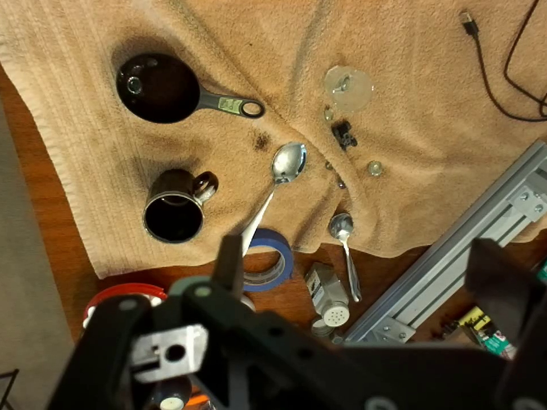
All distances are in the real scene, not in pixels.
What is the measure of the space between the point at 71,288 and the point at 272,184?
0.347m

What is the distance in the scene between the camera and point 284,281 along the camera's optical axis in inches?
27.57

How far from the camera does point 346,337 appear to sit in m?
0.780

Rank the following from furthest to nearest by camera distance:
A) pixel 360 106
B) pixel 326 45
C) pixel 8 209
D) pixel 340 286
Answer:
1. pixel 8 209
2. pixel 340 286
3. pixel 360 106
4. pixel 326 45

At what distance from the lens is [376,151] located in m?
0.598

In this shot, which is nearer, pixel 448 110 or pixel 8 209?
pixel 448 110

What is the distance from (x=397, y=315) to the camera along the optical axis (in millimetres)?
736

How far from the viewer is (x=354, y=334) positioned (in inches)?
30.15

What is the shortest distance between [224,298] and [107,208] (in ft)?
1.689

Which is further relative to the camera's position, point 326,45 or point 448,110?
point 448,110

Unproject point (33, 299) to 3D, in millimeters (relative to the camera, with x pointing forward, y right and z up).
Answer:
(1530, -878, -347)

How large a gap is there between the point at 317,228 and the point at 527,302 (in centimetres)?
51.4

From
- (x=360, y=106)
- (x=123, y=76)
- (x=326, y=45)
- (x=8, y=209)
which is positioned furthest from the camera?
(x=8, y=209)

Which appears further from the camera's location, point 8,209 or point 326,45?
point 8,209

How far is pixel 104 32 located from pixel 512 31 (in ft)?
1.677

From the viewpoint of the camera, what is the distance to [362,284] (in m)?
0.738

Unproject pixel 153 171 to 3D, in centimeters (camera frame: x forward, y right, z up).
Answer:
(56.2, -16.1, 4.5)

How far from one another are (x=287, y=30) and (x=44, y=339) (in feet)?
5.381

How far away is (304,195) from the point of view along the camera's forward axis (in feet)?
2.023

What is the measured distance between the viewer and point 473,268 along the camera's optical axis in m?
0.154

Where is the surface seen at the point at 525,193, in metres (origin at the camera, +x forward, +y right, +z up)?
(0.631, 0.380, 0.018)

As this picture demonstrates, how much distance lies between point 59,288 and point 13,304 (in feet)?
3.625

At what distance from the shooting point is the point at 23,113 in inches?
19.93
